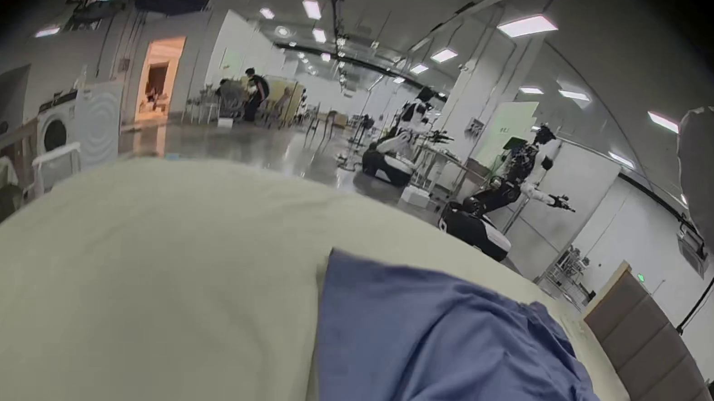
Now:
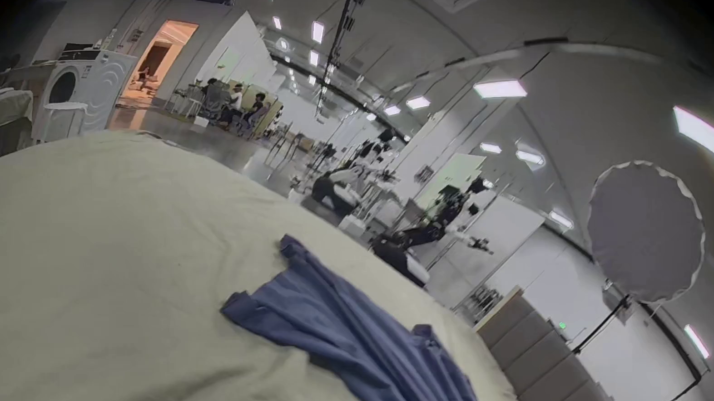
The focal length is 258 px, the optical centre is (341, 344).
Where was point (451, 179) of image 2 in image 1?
[509, 131]
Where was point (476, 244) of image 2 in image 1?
[556, 202]
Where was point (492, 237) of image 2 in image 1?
[571, 193]
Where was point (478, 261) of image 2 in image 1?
[557, 221]
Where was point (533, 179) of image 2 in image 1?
[584, 118]
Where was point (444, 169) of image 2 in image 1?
[494, 120]
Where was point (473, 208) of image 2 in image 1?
[547, 162]
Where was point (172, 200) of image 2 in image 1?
[146, 266]
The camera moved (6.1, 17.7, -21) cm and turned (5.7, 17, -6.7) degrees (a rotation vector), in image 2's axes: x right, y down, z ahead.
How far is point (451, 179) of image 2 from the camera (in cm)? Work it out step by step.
In image 1: (509, 131)
Lens distortion: too large to triangulate
Depth by eye: about 328.4 cm
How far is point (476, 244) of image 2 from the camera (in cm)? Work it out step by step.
In image 1: (556, 202)
Lens distortion: too large to triangulate
Depth by eye: about 235.3 cm
